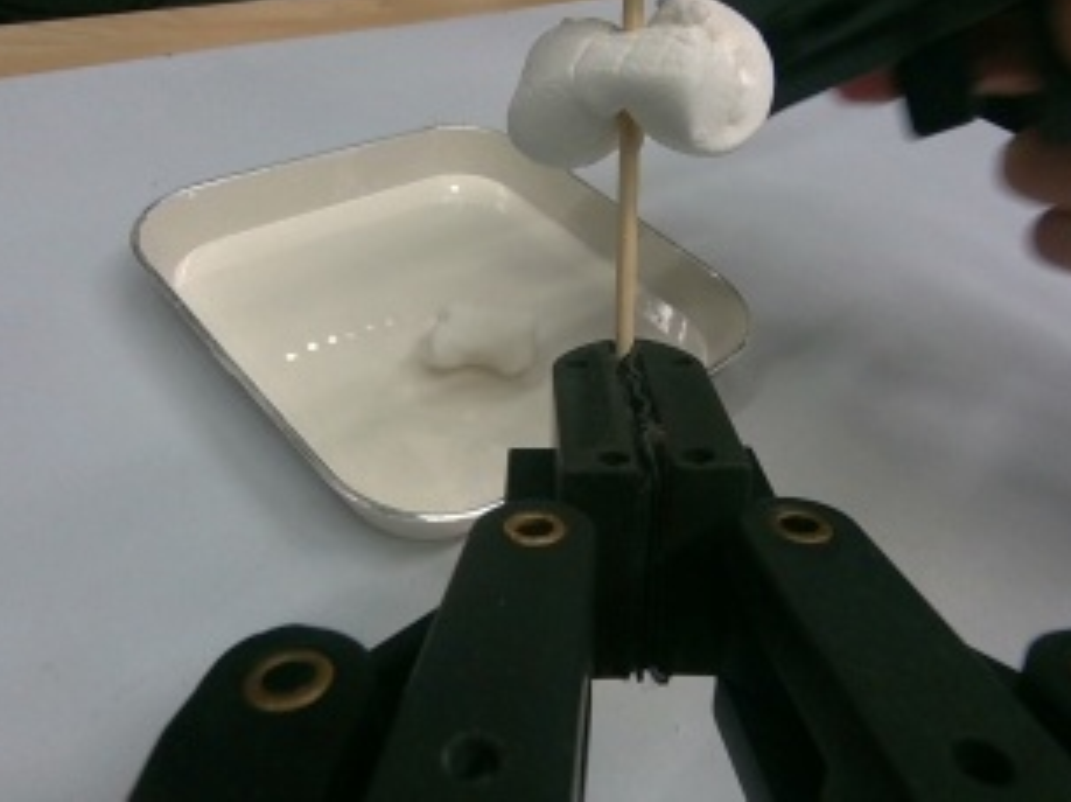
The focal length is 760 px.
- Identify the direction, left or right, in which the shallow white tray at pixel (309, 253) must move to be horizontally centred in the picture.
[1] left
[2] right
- [2]
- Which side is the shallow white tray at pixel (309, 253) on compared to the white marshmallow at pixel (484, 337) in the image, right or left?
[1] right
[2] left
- [2]
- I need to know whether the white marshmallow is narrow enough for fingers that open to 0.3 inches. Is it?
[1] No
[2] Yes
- [1]
